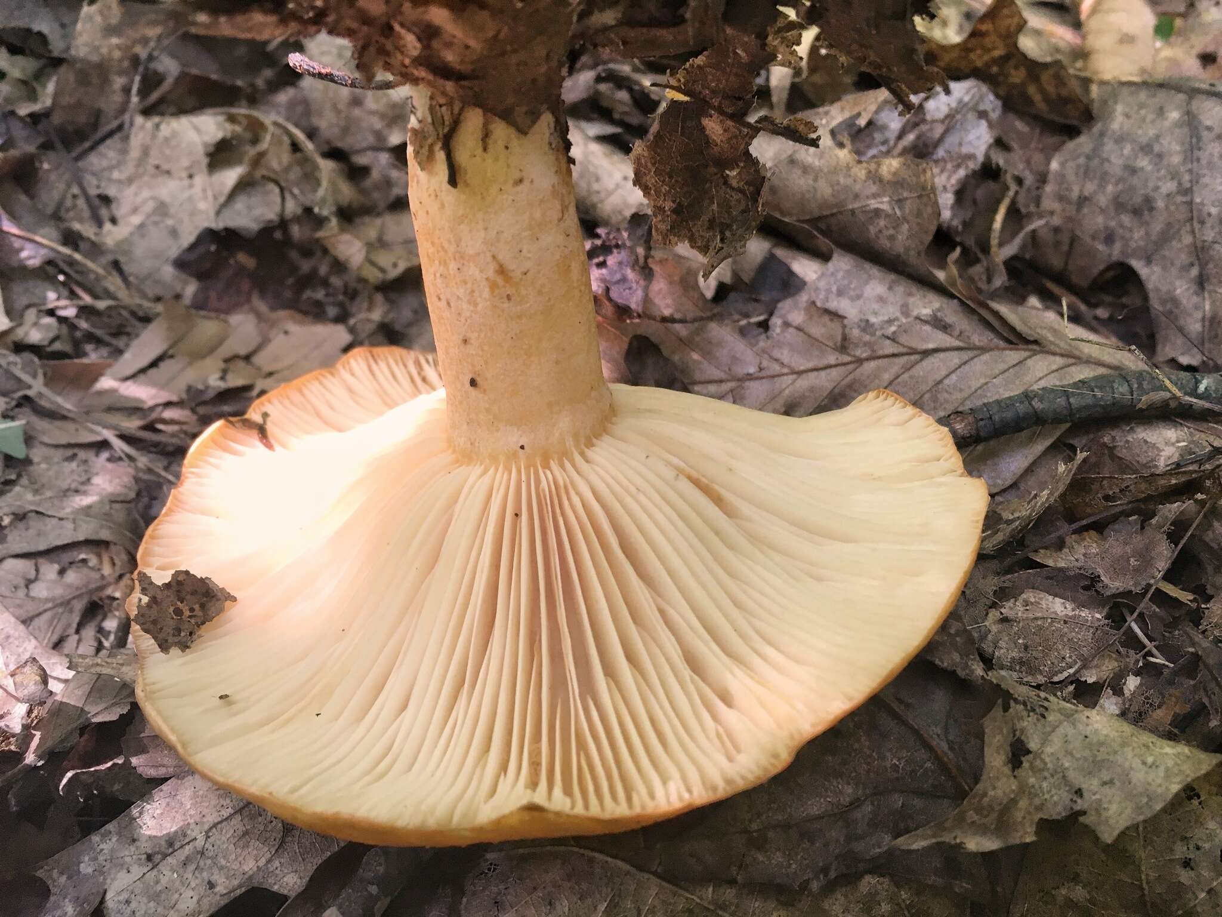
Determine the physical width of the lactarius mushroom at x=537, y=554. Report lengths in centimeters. 10.4 centimetres.
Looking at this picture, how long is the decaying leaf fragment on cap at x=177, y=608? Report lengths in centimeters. 1.3 centimetres.
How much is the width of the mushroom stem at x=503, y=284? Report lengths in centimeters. 1.9 centimetres.
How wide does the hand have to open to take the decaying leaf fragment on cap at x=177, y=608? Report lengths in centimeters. 0.9 centimetres.
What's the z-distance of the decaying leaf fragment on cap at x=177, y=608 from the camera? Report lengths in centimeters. 14.2 centimetres.
